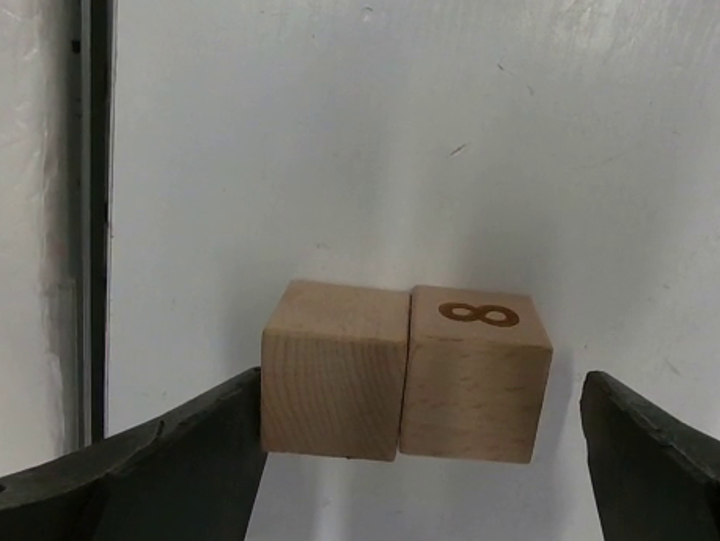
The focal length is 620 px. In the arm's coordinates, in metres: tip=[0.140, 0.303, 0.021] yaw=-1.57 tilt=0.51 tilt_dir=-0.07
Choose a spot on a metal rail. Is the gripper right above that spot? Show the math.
Metal rail: at (91, 169)
Going straight down, the gripper lands at: (426, 382)
Gap right in the picture ≈ -0.076 m
Gap up in the picture ≈ 0.050 m
Picture right, in the arm's axes = (cos(yaw), sin(yaw)) = (cos(-1.57), sin(-1.57)) = (0.001, -1.000)
Picture up, in the arm's axes = (-sin(yaw), cos(yaw)) = (1.000, 0.001)
Move = gap right × picture right + gap up × picture up = -0.076 × (0.001, -1.000) + 0.050 × (1.000, 0.001) = (0.050, 0.076) m
New position = tip + move = (0.140, 0.303) + (0.050, 0.076) = (0.190, 0.379) m
Length of the move = √(0.050² + 0.076²) = 0.091 m
Lined up (within 0.02 m)? 0.091 ≥ 0.02, so no
